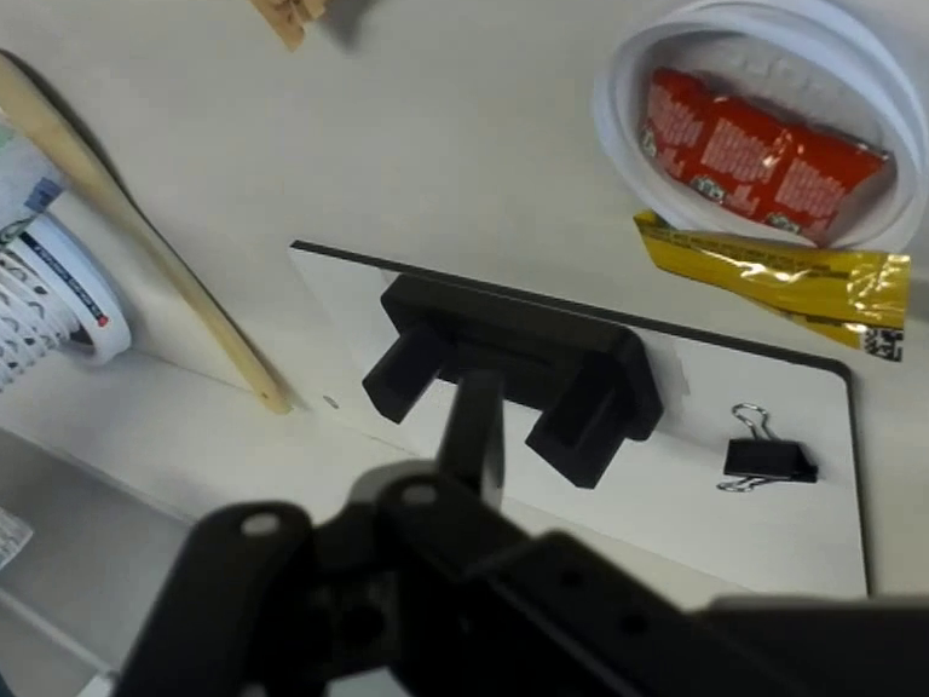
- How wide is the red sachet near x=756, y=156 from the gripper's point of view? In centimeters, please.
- around 3.1 centimeters
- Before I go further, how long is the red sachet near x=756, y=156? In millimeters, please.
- around 67 millimeters
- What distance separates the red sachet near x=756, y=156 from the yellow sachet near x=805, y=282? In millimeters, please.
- around 42 millimeters
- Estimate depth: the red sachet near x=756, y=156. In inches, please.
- around 9.6 inches
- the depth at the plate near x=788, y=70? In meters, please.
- around 0.226 meters
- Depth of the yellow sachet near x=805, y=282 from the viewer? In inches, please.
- around 10.2 inches
